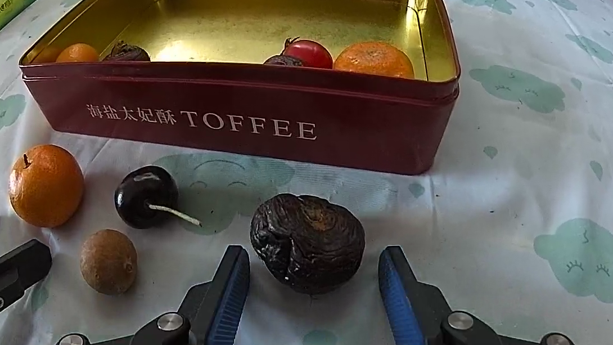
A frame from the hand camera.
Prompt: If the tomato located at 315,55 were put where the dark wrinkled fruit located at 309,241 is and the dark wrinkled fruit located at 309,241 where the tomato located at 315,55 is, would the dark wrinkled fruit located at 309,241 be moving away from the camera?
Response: yes

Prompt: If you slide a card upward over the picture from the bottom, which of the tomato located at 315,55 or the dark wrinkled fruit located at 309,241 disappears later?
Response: the tomato

